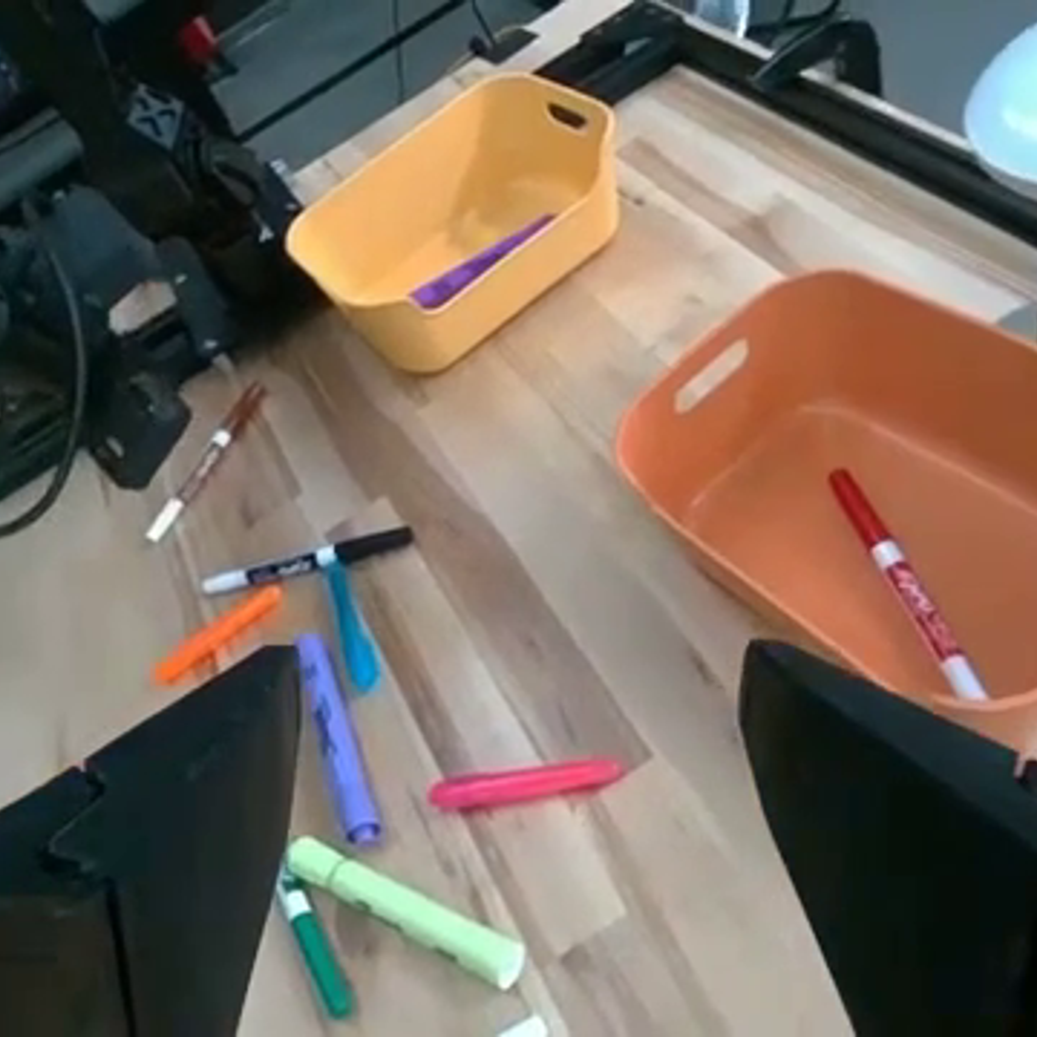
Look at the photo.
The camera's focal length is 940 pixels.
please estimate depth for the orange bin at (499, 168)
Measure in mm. about 676mm
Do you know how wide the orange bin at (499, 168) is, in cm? about 20.9cm
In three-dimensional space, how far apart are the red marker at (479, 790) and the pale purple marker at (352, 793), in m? about 0.061m
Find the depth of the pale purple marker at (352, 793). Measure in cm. about 43.6cm
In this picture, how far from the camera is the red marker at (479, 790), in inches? about 16.5in
